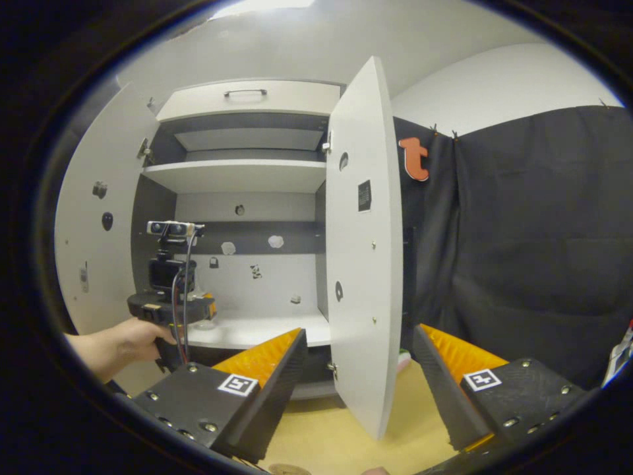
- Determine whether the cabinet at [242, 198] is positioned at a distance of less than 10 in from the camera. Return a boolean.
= false
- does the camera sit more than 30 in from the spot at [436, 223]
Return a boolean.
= true
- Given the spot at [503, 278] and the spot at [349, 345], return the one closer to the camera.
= spot at [349, 345]
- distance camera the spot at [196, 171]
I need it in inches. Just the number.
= 18
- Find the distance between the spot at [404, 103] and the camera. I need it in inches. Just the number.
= 64
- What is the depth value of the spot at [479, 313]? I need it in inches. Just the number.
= 30
